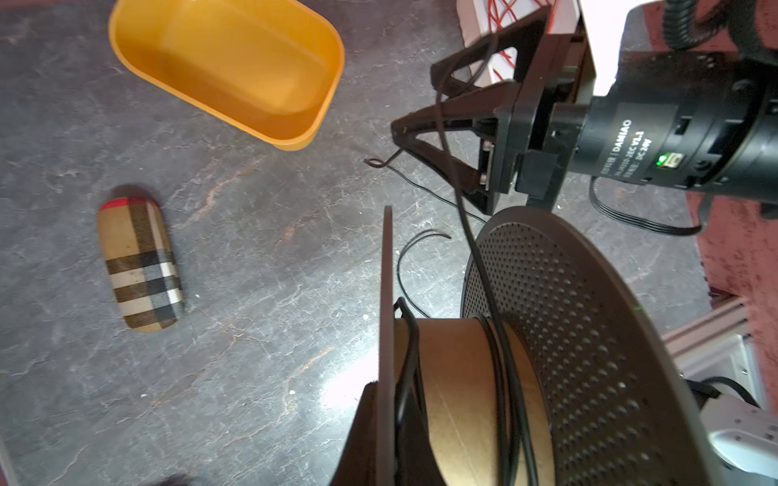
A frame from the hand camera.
Which side of the image would the yellow tub at (249,58) move toward on its way to the plaid case at (131,227), the left or the right?
[1] right
[2] left
2
From the plaid case at (131,227), which vertical direction in the image leads to the yellow tub at (249,58)? Select up or down.
[1] down
[2] up
2
